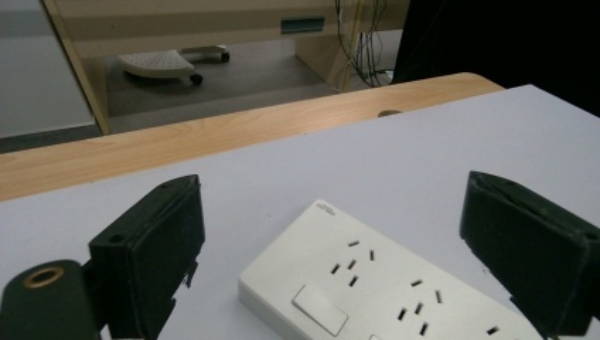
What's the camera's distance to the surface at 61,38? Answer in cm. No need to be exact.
102 centimetres
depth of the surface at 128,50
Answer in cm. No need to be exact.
115 centimetres
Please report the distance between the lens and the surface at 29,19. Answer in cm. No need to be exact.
94 centimetres
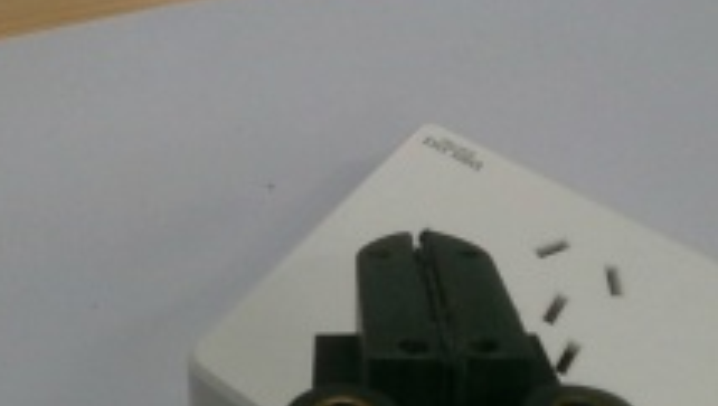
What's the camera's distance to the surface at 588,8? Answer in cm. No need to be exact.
27 centimetres
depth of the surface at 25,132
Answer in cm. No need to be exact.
19 centimetres
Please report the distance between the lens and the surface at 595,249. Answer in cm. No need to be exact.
15 centimetres
